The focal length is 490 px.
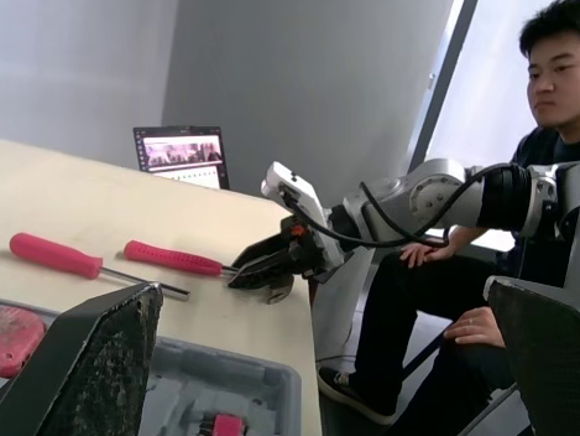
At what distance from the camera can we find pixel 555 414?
0.079 m

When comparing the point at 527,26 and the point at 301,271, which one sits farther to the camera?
the point at 527,26

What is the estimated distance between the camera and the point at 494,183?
0.427 meters

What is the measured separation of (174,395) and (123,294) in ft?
0.731

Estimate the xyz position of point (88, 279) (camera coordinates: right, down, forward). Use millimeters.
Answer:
(-184, 56, 439)

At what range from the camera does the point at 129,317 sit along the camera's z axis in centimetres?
8.4

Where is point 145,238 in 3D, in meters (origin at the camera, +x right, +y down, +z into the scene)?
(-0.165, 0.024, 0.555)

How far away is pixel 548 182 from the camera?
1.379ft

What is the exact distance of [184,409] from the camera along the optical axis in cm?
28.1

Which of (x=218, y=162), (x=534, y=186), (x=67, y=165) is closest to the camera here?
(x=534, y=186)

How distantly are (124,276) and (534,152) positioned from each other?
0.955 meters

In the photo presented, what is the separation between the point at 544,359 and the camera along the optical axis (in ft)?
0.271

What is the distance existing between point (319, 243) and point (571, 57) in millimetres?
745

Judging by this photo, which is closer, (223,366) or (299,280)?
(223,366)

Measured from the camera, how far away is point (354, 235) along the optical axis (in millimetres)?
473

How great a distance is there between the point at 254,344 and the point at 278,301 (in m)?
0.080

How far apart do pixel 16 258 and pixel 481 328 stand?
746 millimetres

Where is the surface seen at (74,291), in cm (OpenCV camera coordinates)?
(-18.9, 6.5, 42.2)

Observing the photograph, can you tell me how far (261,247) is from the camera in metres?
0.492

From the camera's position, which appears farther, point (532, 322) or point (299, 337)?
point (299, 337)

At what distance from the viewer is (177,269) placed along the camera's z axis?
0.499m

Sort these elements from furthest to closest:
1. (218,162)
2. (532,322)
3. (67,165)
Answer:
(218,162), (67,165), (532,322)

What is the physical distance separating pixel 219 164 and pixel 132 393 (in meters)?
1.139
